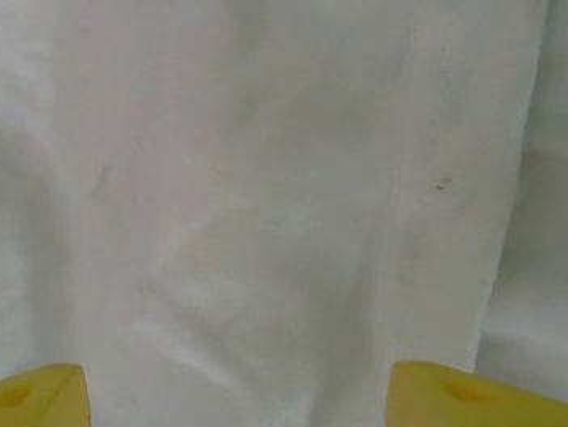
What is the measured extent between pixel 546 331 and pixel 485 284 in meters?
0.013

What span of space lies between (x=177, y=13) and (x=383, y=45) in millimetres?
51

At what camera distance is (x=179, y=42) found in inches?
5.68

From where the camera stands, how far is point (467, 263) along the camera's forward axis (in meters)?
0.127

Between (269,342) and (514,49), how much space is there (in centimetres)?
9.1

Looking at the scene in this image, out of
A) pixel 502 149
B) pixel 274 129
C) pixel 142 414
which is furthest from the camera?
pixel 142 414

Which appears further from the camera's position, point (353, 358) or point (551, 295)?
point (353, 358)

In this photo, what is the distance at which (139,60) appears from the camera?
153 millimetres

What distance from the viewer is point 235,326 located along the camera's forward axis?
0.167 meters

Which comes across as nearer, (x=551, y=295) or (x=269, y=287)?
(x=551, y=295)

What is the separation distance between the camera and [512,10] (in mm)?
106

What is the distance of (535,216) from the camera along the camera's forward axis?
117mm

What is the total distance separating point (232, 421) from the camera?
181 mm

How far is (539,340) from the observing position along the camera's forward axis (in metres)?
0.125

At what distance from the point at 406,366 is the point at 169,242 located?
9.3 centimetres

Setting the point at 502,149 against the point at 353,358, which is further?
the point at 353,358

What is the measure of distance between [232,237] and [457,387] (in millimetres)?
81

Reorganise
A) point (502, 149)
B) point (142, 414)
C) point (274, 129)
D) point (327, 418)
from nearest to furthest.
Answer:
point (502, 149) → point (274, 129) → point (327, 418) → point (142, 414)

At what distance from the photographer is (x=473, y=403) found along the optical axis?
0.263 feet

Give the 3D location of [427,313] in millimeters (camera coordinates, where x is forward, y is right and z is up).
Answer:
(136, 29, -20)

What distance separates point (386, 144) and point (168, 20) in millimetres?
59

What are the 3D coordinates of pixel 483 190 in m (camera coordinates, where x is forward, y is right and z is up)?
(0.120, 0.036, 0.004)

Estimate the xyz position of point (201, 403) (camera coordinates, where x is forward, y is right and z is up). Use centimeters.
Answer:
(18.5, -2.4, -5.4)
